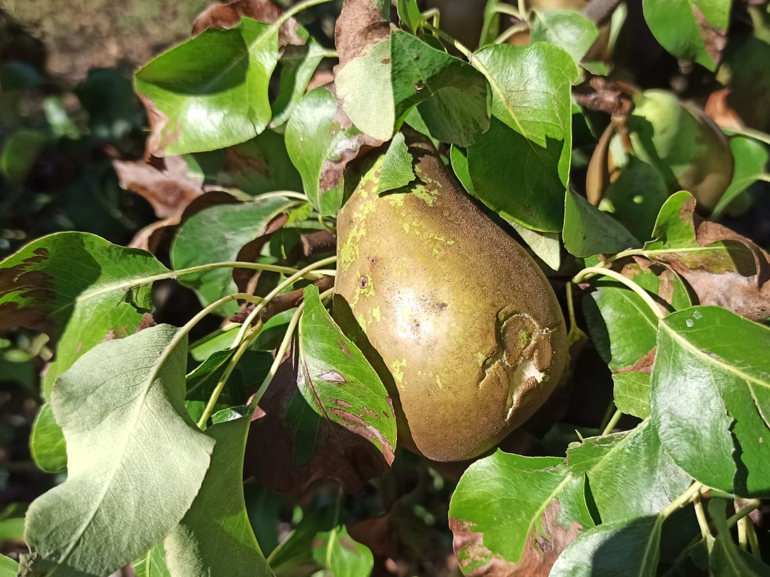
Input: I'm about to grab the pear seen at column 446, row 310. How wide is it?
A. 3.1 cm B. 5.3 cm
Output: B
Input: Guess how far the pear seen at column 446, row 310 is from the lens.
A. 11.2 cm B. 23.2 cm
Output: B
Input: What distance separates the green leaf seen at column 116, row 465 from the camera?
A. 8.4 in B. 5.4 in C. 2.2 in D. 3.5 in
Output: A
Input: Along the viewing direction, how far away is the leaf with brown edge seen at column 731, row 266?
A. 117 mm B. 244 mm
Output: B
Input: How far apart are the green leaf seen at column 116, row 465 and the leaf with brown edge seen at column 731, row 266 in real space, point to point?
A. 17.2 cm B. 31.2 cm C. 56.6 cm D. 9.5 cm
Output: A
